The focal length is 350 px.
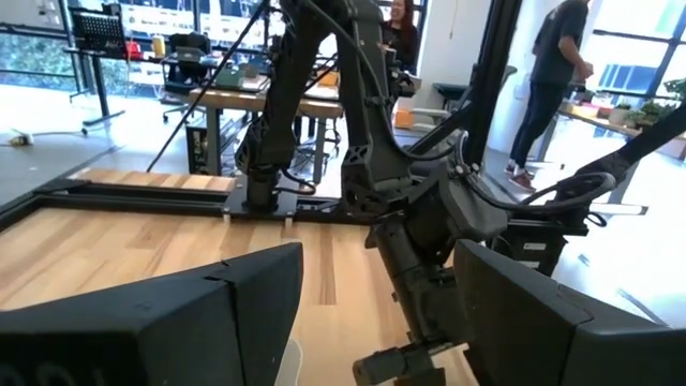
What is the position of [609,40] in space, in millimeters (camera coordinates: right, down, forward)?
(3070, -1824, 4011)

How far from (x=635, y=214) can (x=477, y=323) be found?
154.44 inches

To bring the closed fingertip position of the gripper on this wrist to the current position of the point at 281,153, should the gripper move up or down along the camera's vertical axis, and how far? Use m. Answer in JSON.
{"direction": "up", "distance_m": 0.090}

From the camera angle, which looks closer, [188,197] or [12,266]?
[12,266]

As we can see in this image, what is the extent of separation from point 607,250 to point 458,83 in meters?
2.656

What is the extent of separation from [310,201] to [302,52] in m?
0.297

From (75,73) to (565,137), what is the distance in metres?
5.563

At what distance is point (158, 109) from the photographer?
14.190ft

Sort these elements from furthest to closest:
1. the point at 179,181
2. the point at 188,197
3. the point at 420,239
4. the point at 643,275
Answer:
the point at 643,275 > the point at 179,181 > the point at 188,197 > the point at 420,239

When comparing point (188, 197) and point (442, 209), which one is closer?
point (442, 209)

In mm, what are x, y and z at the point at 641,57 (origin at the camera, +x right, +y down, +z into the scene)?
(3474, -1637, 4047)

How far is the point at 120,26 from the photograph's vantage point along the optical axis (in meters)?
3.442

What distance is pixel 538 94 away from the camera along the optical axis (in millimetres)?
3193

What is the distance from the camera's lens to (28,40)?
12.691ft

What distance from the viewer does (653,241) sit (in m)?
2.683

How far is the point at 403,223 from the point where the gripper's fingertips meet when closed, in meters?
0.232

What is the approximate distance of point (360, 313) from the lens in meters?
0.434

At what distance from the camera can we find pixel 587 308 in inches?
2.50

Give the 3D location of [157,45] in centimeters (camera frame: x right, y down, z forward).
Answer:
(-192.1, -152.7, 348.4)

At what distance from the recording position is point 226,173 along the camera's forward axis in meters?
2.241

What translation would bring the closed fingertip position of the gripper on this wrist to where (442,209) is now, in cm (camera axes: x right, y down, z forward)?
(7.2, -0.8, 18.8)

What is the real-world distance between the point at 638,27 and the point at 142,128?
5755 mm

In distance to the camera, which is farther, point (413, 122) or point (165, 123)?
point (413, 122)

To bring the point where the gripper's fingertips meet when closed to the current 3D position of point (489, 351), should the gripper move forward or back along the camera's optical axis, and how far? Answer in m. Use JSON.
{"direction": "back", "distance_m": 0.025}

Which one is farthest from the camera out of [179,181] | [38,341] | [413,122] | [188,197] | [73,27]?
[413,122]

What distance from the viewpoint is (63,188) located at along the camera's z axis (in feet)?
2.004

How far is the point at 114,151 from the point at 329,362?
3.476 meters
